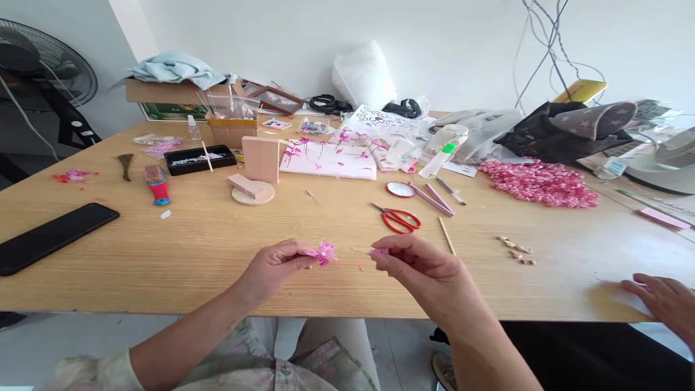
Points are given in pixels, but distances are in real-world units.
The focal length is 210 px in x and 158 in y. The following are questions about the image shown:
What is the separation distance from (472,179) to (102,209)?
36.28 inches

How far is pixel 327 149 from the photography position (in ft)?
2.113

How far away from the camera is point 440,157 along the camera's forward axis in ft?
2.039

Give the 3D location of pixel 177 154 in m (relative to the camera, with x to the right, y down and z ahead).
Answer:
(-0.453, -0.142, 0.473)

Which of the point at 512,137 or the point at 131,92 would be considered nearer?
the point at 131,92

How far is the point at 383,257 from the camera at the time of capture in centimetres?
22.8

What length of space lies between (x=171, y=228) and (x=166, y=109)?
644 millimetres

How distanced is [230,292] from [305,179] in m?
0.356

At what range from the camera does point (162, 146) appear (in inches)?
20.07

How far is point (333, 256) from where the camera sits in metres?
0.284

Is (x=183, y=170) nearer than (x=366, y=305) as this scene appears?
No

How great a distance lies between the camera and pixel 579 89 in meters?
0.991

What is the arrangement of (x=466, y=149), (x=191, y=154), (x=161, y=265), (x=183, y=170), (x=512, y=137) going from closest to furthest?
(x=161, y=265)
(x=183, y=170)
(x=191, y=154)
(x=466, y=149)
(x=512, y=137)

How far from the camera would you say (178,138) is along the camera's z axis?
1.847 feet

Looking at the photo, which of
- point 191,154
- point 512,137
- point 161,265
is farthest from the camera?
point 512,137

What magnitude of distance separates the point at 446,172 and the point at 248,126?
2.074ft

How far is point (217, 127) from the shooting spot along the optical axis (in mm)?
515

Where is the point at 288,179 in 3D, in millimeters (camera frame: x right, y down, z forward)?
(-152, -55, 511)

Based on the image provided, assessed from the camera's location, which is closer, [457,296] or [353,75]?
[457,296]

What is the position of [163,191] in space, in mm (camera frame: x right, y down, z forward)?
(-405, -11, 394)

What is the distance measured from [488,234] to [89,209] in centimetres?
80.6

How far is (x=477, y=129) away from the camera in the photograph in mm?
793

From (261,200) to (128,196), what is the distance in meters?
0.290
